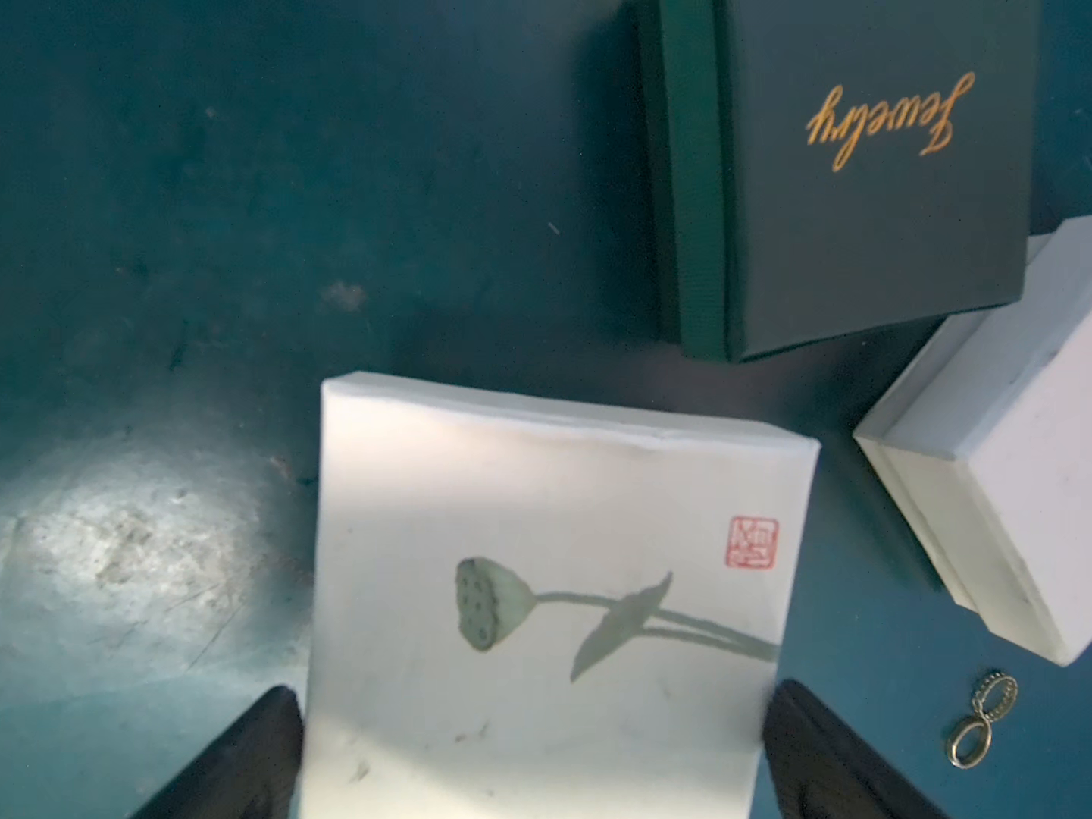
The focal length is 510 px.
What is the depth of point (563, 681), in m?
0.10
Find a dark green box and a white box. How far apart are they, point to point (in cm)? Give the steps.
Dark green box: pixel (843, 197), depth ≈ 11.0 cm
White box: pixel (1049, 440), depth ≈ 13.8 cm
Difference in the image plane ≈ 8.9 cm
Depth difference = 13.8 - 11.0 = 2.8 cm
Distance = sqrt(difference in the image plane^2 + depth difference^2) = sqrt(8.9^2 + 2.8^2) = 9.3 cm
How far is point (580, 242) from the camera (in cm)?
13.0
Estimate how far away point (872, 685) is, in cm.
18.4
